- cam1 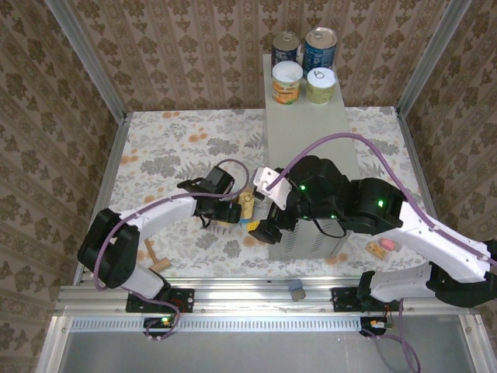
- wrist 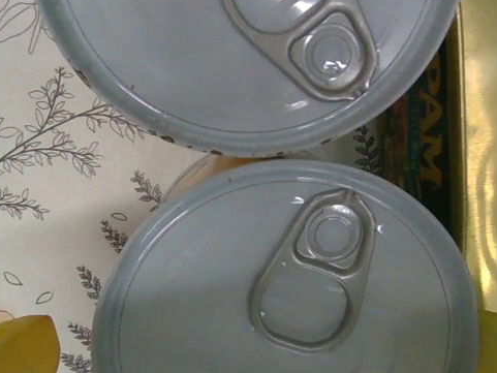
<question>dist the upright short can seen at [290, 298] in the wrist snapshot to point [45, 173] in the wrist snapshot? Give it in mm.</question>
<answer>Around 94 mm.</answer>
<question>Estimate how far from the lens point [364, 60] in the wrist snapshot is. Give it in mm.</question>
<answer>Around 72 mm.</answer>
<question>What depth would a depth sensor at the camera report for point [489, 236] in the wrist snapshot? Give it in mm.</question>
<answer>Around 90 mm.</answer>
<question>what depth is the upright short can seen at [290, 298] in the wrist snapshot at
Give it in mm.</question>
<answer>Around 77 mm.</answer>
